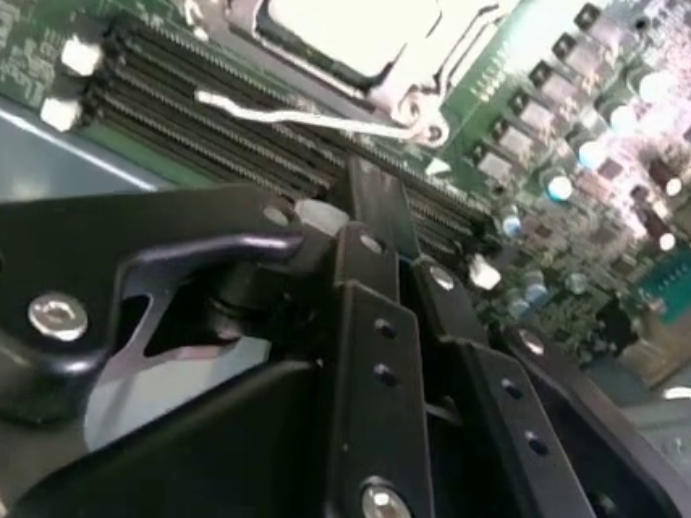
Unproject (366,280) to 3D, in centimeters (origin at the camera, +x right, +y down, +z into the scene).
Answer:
(0.3, 0.4, 10.6)

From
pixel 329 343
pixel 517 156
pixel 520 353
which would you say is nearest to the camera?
pixel 329 343

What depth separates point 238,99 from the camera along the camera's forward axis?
0.665 ft

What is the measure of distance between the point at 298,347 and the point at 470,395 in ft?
0.096

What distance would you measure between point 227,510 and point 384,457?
17 mm

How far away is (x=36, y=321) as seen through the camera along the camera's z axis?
2.72 inches

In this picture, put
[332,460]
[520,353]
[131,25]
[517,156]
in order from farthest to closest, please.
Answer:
[517,156] → [131,25] → [520,353] → [332,460]

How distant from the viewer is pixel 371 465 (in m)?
0.068

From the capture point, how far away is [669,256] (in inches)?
9.31

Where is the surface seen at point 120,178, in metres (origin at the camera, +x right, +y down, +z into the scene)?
(-0.075, -0.027, 0.211)

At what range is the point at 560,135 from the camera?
0.211 m

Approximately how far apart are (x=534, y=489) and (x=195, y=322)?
60 millimetres

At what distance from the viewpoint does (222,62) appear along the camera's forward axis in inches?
7.77

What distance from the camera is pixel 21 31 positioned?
0.192 metres

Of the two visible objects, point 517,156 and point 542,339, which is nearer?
point 542,339

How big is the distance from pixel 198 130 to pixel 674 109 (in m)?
0.153

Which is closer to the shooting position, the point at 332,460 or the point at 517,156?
the point at 332,460

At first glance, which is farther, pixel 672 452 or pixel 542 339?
pixel 672 452

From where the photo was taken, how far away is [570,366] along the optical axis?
118mm

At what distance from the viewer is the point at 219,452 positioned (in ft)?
0.227

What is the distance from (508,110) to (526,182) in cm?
2.7

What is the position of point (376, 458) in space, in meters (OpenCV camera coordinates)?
(0.003, 0.021, 0.069)

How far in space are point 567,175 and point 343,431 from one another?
168mm
